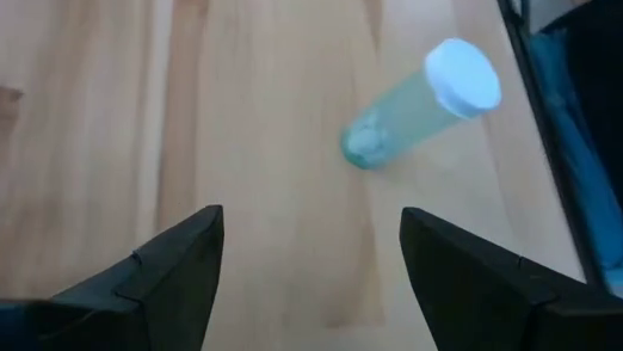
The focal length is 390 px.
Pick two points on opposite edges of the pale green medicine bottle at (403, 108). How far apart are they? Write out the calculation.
Physical size ≈ 7.1 cm
Opposite edges: (341, 140), (491, 63)
Size in the image = √((491 - 341)² + (140 - 63)²) = 169 px
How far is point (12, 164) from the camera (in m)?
0.122
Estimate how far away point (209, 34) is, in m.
0.174
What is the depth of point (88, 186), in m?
0.130
